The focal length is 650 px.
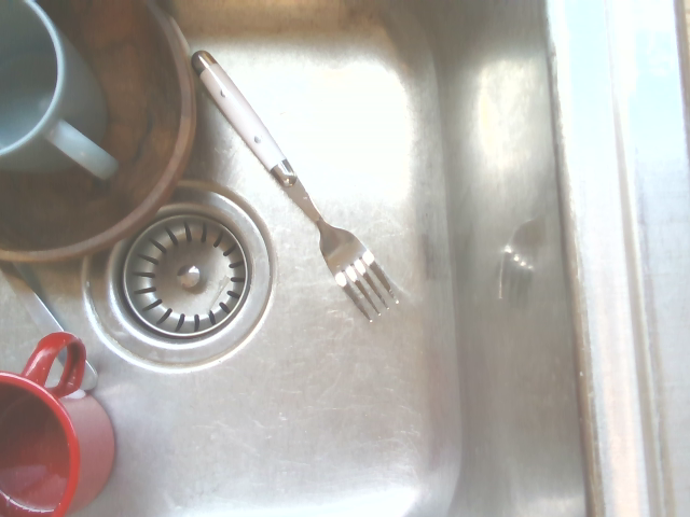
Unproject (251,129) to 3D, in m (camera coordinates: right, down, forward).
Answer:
(-0.059, -0.076, 0.407)

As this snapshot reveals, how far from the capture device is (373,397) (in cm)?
40.6

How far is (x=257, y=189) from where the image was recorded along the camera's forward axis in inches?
16.24

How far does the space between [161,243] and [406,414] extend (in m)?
0.186

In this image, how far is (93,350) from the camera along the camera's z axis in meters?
0.405

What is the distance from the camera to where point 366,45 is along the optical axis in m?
0.413

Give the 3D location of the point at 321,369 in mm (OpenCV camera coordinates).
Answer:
(-15, 73, 407)

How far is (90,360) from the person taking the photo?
0.404 m

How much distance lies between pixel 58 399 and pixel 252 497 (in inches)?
5.06

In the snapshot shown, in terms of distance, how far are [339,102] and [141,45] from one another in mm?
122

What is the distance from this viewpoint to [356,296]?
1.342ft

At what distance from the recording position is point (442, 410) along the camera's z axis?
405 mm

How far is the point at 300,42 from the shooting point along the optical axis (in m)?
0.414

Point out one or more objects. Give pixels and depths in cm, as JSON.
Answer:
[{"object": "drain", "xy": [185, 276], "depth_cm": 41.2}, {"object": "fork", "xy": [292, 183], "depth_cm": 41.1}]

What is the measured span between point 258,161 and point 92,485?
211 millimetres
